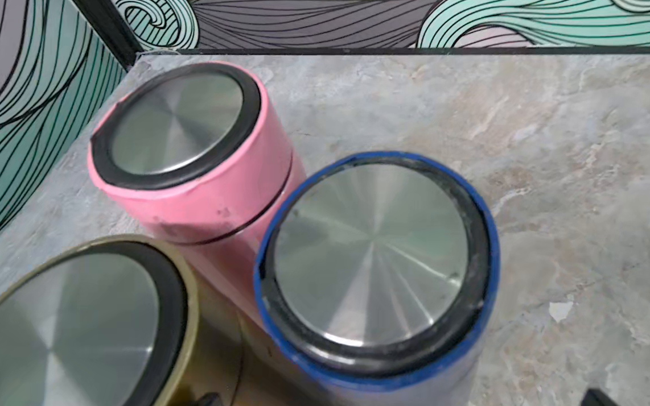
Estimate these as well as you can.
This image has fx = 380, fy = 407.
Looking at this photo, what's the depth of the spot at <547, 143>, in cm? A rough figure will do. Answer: 36 centimeters.
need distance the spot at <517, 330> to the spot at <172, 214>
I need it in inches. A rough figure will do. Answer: 10 inches.
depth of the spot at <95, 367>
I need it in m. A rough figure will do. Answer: 0.10 meters.
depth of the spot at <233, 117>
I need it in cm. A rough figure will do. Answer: 14 centimeters.
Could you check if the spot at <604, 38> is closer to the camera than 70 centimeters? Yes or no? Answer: Yes.
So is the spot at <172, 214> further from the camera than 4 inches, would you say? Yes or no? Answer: Yes.
